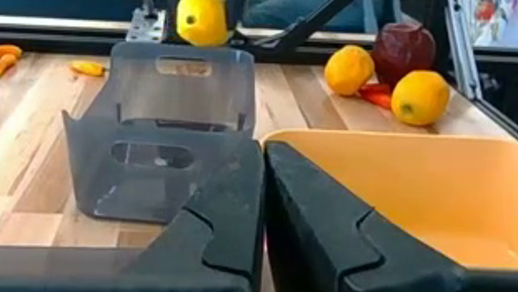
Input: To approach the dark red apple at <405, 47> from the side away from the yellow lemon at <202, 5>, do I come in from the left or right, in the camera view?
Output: right
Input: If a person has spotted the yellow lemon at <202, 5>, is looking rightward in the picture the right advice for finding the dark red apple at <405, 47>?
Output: yes
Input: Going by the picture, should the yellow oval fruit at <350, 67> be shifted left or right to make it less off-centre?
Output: left
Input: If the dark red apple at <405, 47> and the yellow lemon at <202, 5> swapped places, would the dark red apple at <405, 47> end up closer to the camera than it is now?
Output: yes
